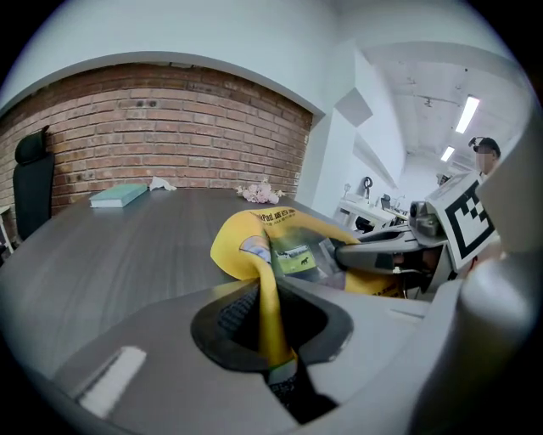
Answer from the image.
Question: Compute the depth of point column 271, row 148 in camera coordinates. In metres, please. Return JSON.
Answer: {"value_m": 0.824}

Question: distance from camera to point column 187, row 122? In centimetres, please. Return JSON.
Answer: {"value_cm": 50.8}

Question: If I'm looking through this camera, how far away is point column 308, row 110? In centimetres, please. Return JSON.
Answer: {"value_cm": 83.7}

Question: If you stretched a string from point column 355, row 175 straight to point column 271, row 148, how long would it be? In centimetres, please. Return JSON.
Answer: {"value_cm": 147.4}

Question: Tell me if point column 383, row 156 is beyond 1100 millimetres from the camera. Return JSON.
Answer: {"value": true}

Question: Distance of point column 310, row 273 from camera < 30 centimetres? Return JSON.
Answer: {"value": true}

